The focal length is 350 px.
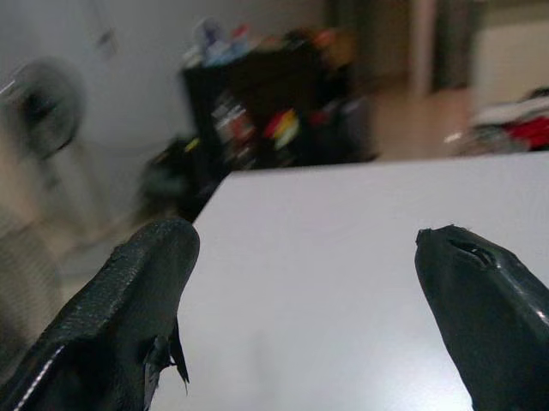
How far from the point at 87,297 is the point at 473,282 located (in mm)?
77

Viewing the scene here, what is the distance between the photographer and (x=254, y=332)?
0.326m

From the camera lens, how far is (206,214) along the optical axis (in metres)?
0.566

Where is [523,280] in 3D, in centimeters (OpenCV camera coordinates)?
(4.7, 1.4, 6.6)

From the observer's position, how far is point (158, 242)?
3.11 inches

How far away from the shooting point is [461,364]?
0.263 ft

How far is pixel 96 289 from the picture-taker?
64 millimetres

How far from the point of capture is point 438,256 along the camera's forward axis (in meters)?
0.088

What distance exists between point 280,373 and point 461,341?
23.3cm

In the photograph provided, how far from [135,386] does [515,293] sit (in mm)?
74

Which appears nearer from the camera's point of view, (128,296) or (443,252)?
(128,296)

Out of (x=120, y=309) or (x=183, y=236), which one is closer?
(x=120, y=309)

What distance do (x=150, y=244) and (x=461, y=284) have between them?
0.070 m

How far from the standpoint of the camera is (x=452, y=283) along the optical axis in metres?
0.082

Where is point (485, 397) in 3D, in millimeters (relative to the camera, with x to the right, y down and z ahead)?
(43, 40, 72)

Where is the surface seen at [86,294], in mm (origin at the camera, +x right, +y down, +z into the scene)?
(-35, 16, 63)

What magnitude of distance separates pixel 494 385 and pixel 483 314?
1.4cm

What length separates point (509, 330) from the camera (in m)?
0.064

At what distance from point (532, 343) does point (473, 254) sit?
2.1 cm

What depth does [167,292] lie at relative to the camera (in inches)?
3.21
